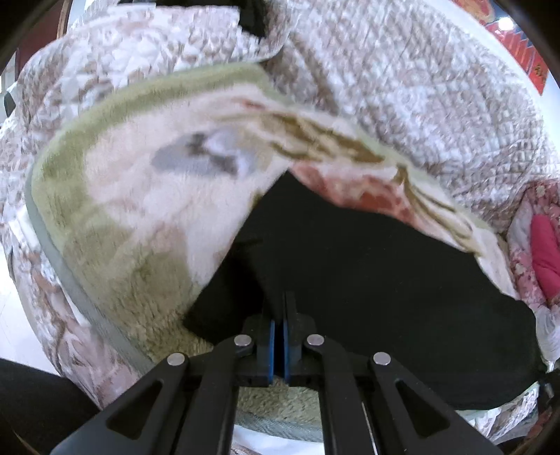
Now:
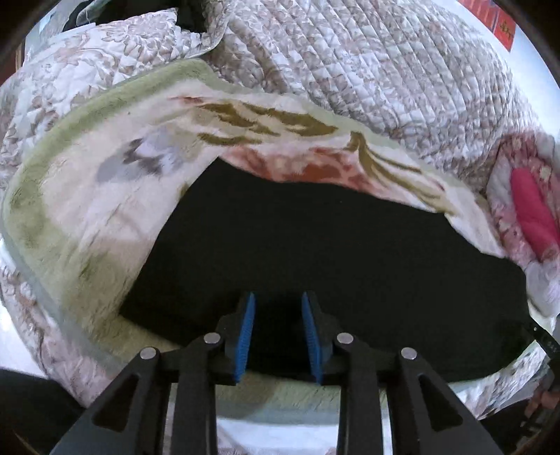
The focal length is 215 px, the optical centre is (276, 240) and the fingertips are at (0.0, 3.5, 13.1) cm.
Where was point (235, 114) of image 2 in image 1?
[299, 129]
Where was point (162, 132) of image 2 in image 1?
[230, 132]
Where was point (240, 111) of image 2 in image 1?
[304, 127]
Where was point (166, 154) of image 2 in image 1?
[239, 157]
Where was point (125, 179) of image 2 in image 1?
[196, 174]
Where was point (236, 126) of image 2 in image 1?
[300, 141]
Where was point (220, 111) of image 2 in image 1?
[286, 123]
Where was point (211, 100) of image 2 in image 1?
[272, 109]
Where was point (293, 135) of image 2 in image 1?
[347, 160]
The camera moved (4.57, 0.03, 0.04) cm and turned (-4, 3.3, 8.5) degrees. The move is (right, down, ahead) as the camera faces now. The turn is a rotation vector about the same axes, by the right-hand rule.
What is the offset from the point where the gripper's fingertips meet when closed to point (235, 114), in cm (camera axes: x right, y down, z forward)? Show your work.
In image 1: (299, 129)
Lens distortion: too large to triangulate
Estimated depth ≈ 24.1 cm
Right of the camera ≈ -5.3 cm
Down from the camera ≈ -16.2 cm
From the fingertips = (right, down, depth) − fingertips = (-5.3, -16.2, 24.1) − (0.0, 3.5, 13.1) = (-5.3, -19.7, 11.0) cm
Between the fingers? no
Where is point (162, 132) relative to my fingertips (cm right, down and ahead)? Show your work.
In image 1: (230, 132)
Lens distortion: too large to triangulate
Estimated depth ≈ 17.9 cm
Right of the camera ≈ -11.8 cm
Down from the camera ≈ -11.1 cm
From the fingertips = (right, down, depth) − fingertips = (-11.8, -11.1, 17.9) − (0.0, 3.5, 13.1) = (-11.8, -14.6, 4.8) cm
Between the fingers? no
